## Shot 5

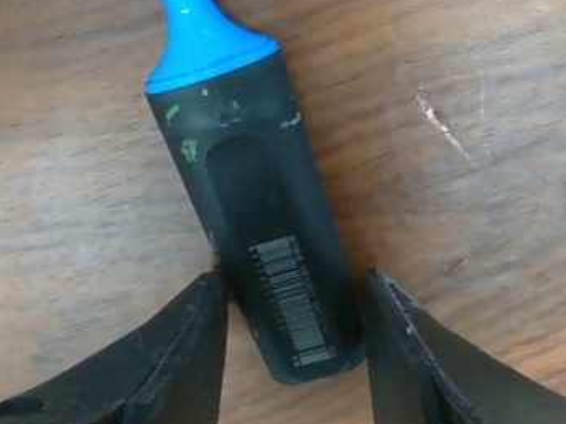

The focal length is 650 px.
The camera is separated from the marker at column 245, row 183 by 12.7 centimetres.
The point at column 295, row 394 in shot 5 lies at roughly 16.5 centimetres from the camera.
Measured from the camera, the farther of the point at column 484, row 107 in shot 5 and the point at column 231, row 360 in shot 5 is the point at column 231, row 360 in shot 5.
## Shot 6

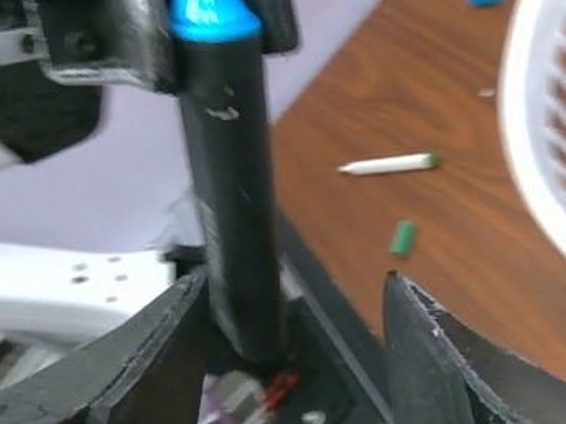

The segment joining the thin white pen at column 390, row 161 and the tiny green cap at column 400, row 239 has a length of 8.4 centimetres.
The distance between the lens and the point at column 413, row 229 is 56.1 centimetres.
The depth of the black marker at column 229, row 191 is 12.8 centimetres.
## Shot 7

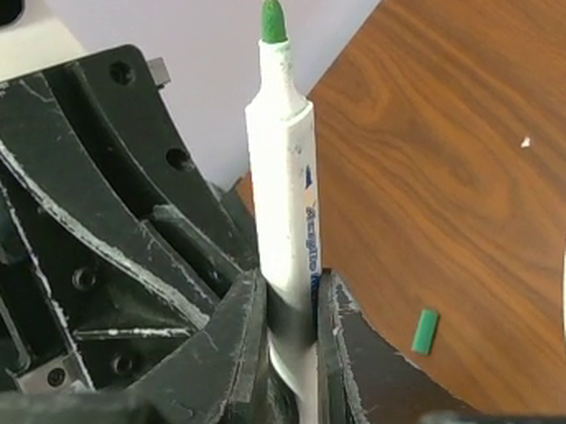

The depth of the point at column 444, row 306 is 45.9 centimetres.
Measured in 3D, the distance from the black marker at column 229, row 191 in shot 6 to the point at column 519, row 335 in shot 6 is 38.8 centimetres.
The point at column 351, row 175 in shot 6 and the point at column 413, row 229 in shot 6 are 10.9 centimetres apart.
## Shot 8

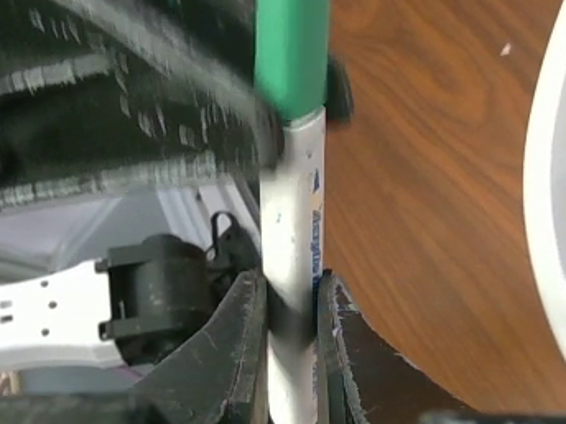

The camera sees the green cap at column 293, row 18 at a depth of 10.2 centimetres.
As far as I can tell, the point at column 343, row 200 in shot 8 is 52.9 centimetres from the camera.
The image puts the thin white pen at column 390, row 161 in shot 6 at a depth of 60.4 centimetres.
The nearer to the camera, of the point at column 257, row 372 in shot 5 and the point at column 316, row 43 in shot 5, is the point at column 316, row 43 in shot 5.
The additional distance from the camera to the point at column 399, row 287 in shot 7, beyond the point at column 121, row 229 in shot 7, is 31.9 centimetres.
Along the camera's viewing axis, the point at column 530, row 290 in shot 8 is 40.7 centimetres out.
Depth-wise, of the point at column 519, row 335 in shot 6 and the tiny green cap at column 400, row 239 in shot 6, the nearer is the point at column 519, row 335 in shot 6.
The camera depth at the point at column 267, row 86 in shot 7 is 11.6 centimetres.
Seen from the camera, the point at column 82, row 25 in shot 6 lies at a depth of 16.1 centimetres.
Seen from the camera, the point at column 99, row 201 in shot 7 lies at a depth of 17.4 centimetres.
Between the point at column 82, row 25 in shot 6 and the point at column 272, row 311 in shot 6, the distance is 8.5 centimetres.
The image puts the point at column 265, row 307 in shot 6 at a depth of 14.5 centimetres.
